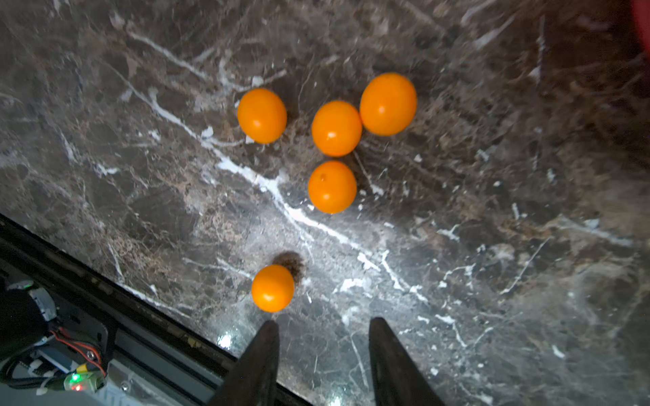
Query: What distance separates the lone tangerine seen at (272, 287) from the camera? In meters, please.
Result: Estimated at 0.168 meters.
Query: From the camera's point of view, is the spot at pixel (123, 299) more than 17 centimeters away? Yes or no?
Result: yes
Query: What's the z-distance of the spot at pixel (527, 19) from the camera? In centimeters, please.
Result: Approximately 13.3 centimeters.
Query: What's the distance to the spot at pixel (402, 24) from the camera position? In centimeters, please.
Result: 14.8 centimeters, roughly.
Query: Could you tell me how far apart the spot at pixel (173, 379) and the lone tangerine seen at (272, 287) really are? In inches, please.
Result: My estimate is 7.3 inches.
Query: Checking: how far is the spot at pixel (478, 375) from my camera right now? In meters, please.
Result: I'd say 0.172 meters.
